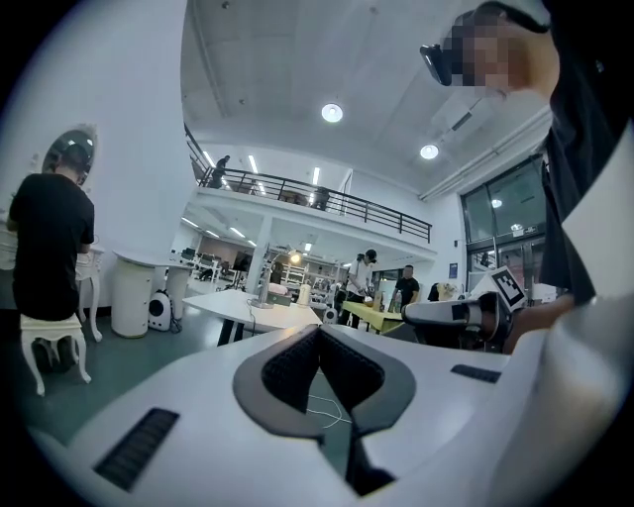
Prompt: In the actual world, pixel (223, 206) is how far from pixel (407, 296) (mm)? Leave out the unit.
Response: 4958

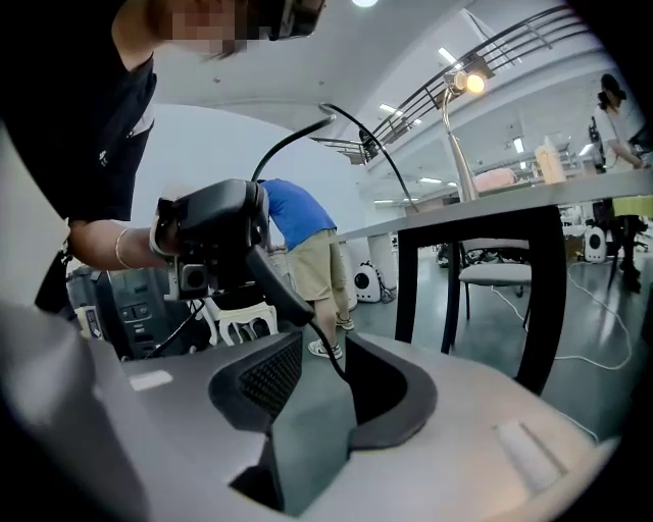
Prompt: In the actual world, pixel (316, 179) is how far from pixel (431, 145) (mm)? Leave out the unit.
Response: 2698

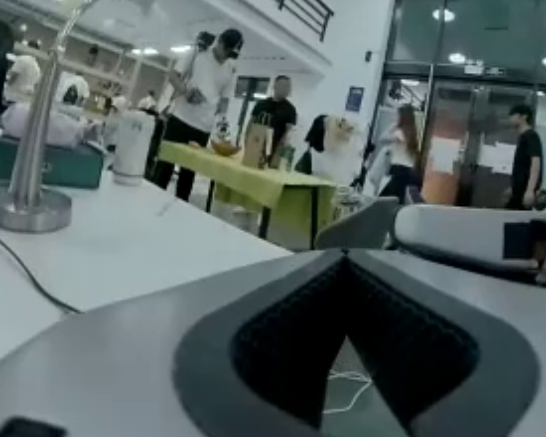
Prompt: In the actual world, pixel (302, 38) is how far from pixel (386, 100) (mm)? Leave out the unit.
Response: 1773

